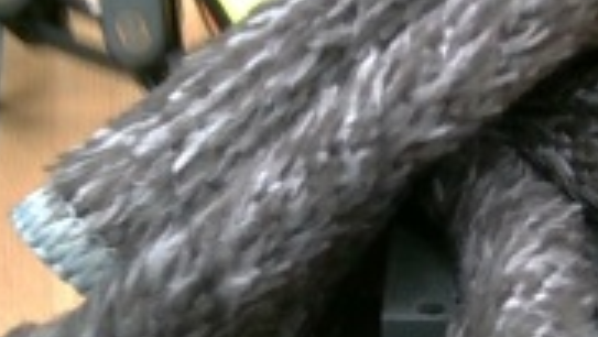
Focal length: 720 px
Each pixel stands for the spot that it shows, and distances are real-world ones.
Between point (308, 51) and point (358, 87), the distance is 0.3 in.
Between point (90, 104) and point (464, 74), the one lying at greater depth is point (90, 104).
Point (464, 74) and point (90, 104) are 9.7 in apart.
The image puts point (553, 209) at a depth of 3.2 in.
Subtracting the depth of point (358, 87) from that of point (71, 34) gives 2.2 in.
Along the camera's viewing axis, point (497, 262) is 3.1 in out.
From the look of it, point (308, 51) is 3.1 in from the camera.
The actual distance between point (497, 262) and point (71, 34) is close to 3.4 in.
